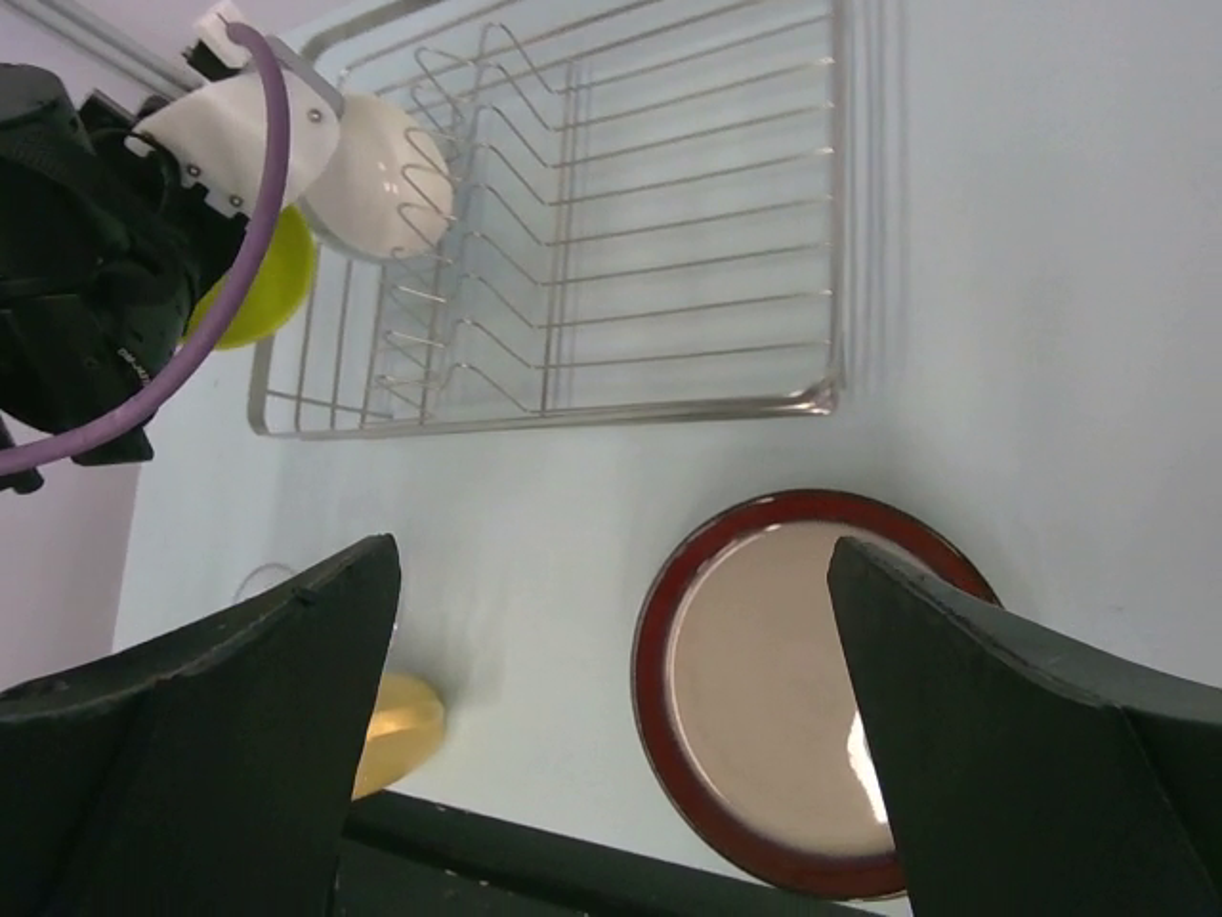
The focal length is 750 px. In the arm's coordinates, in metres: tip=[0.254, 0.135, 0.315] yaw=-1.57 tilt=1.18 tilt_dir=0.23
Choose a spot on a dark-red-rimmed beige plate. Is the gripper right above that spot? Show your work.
Dark-red-rimmed beige plate: pixel (749, 721)
Going straight down, the gripper lands at: (873, 590)
Error right in the picture: about -0.070 m
Error up in the picture: about -0.071 m
Picture right, in the arm's axes = (cos(yaw), sin(yaw)) = (cos(-1.57), sin(-1.57)) = (0.001, -1.000)
Picture up, in the arm's axes = (-sin(yaw), cos(yaw)) = (1.000, 0.001)
Move = error right * picture right + error up * picture up = -0.070 * (0.001, -1.000) + (-0.071) * (1.000, 0.001) = (-0.071, 0.070) m
Goal = tip + move = (0.254, 0.135) + (-0.071, 0.070) = (0.183, 0.205) m
Length of the move = sqrt((-0.071)^2 + 0.070^2) = 0.100 m
Lined up (within 0.02 m)? 0.100 >= 0.02, so no
